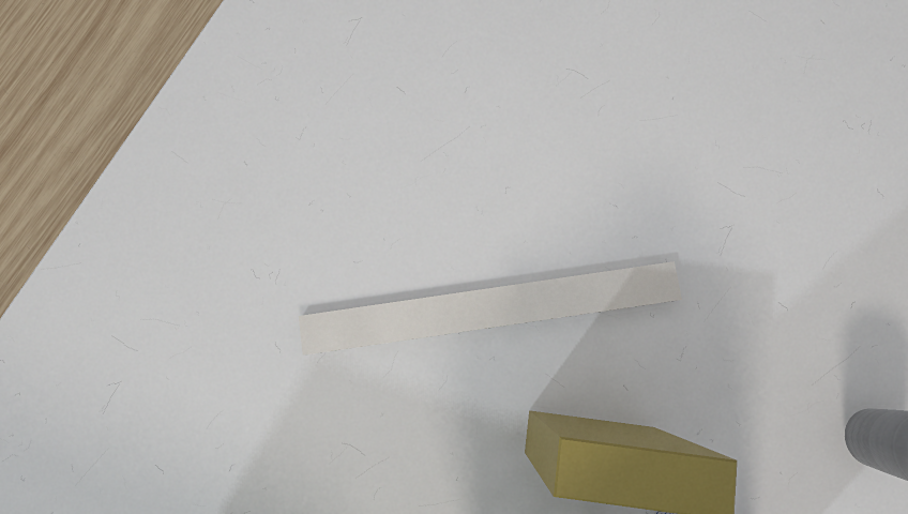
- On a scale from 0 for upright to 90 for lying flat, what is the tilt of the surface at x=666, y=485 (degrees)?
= 90
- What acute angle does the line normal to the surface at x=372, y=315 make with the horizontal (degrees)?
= 90
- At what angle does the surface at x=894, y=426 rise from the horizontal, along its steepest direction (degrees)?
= 88
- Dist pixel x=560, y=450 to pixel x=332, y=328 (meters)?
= 0.141
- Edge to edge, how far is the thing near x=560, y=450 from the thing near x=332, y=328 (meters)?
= 0.044
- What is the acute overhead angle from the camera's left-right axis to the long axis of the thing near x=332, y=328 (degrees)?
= 8
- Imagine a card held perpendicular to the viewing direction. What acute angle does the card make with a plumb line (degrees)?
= 81
